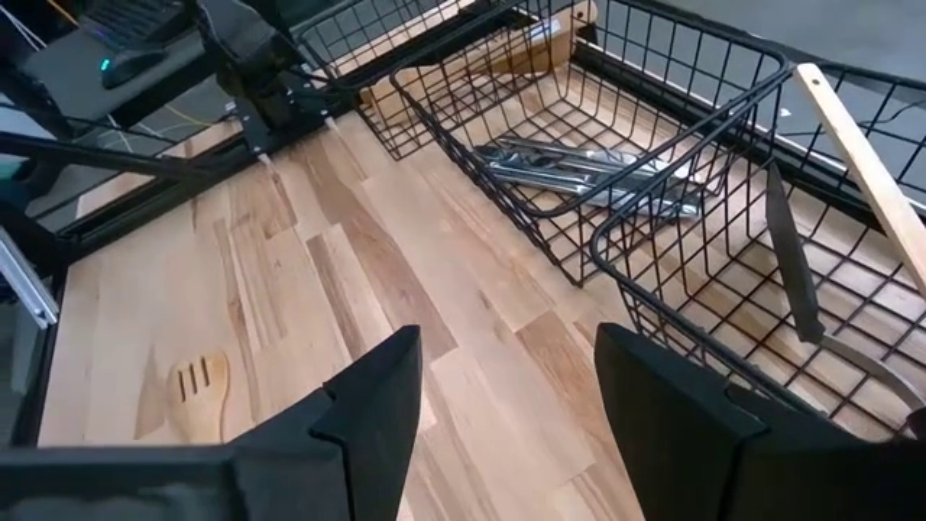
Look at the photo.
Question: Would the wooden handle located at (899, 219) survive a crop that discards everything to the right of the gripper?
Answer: no

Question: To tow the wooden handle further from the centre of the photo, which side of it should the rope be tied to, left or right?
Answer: right

